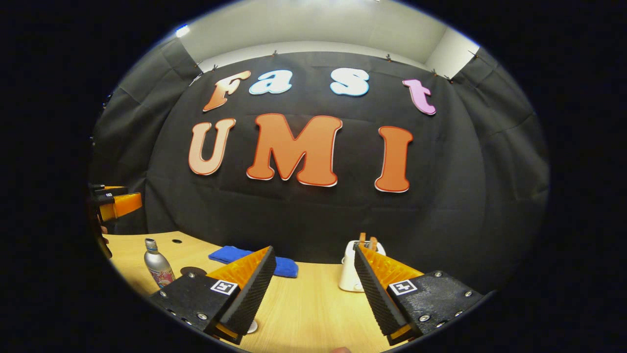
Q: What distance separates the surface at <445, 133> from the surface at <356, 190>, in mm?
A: 620 millimeters
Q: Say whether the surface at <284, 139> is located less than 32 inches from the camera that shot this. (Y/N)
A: Y
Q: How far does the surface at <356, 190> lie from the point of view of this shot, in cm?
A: 60.0 centimeters
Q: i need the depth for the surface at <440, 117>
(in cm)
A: 59.8 centimeters
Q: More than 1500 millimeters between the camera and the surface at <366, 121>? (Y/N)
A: N
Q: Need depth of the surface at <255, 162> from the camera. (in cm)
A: 60.7 centimeters
